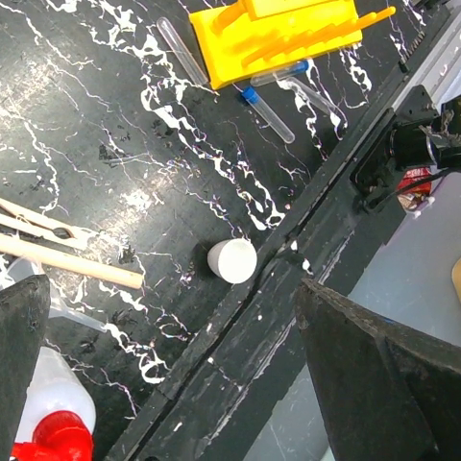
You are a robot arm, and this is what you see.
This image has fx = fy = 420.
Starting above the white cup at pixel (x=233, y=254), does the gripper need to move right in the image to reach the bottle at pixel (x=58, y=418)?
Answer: no
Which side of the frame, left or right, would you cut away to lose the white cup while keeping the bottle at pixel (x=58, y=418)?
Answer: right
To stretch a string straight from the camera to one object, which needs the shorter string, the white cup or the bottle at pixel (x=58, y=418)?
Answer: the bottle
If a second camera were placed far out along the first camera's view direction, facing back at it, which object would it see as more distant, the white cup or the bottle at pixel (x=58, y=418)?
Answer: the bottle
